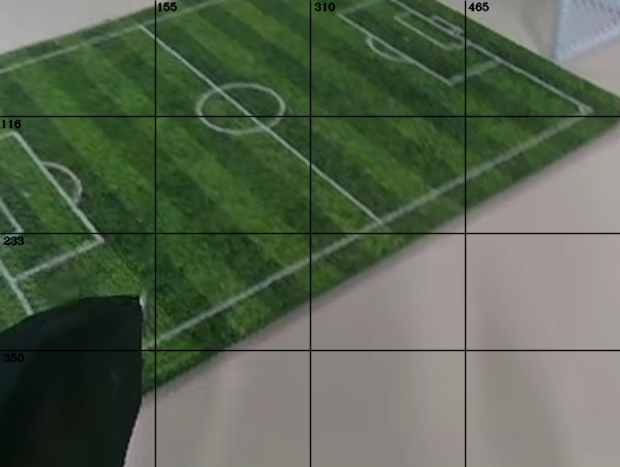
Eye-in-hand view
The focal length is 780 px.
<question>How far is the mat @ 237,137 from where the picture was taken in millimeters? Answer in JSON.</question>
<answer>{"value_mm": 294}</answer>
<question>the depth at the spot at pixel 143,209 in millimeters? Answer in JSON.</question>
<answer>{"value_mm": 264}</answer>
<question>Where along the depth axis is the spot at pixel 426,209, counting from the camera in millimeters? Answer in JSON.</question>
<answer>{"value_mm": 255}</answer>
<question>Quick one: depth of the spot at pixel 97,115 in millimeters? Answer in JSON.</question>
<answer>{"value_mm": 310}</answer>
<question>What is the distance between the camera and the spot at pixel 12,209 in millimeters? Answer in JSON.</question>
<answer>{"value_mm": 268}</answer>
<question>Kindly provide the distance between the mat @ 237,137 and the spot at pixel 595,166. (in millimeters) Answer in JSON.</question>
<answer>{"value_mm": 130}</answer>
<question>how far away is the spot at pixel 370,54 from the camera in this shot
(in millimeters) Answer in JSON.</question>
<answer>{"value_mm": 333}</answer>
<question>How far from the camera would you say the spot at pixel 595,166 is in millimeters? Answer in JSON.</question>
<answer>{"value_mm": 268}</answer>
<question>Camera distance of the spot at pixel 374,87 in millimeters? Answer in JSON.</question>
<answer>{"value_mm": 314}</answer>
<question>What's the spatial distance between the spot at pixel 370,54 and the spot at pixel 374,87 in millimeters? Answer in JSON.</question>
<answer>{"value_mm": 26}</answer>
